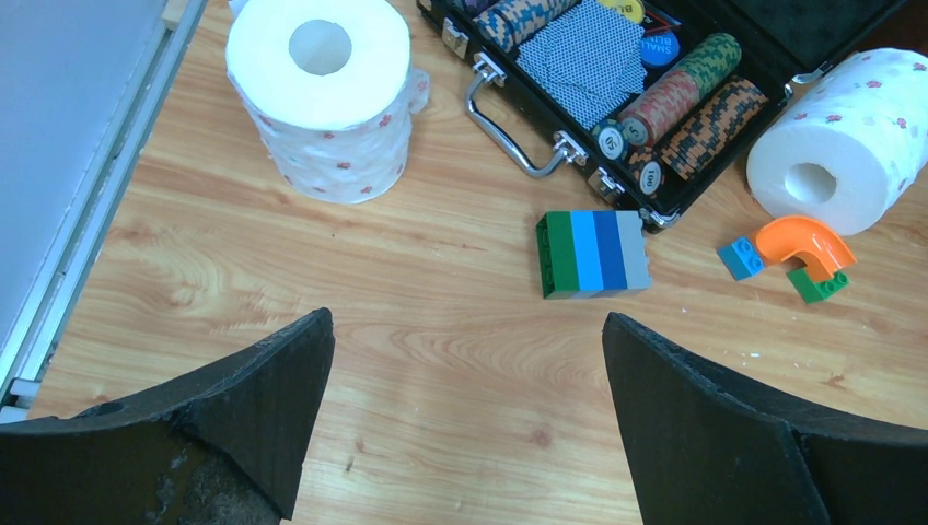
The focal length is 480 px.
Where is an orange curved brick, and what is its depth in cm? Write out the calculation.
Location: (793, 235)
Edge pixels: (759, 230), (852, 263)
Apparent size = √((852 − 759)² + (263 − 230)²) = 99 px
Physical size ≈ 8.5 cm
Distance from the camera = focal length × physical size ÷ apparent size = 480 × 8.5 ÷ 99 = 41.2 cm
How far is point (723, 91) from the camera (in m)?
0.420
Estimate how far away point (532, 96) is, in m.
0.386
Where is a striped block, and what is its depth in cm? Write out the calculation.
Location: (591, 241)
Edge pixels: (590, 211), (597, 296)
Apparent size = √((597 − 590)² + (296 − 211)²) = 85 px
Physical size ≈ 6.7 cm
Distance from the camera = focal length × physical size ÷ apparent size = 480 × 6.7 ÷ 85 = 37.8 cm
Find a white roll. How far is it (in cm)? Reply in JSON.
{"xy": [329, 84], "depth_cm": 27.6}
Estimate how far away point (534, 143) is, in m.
0.417
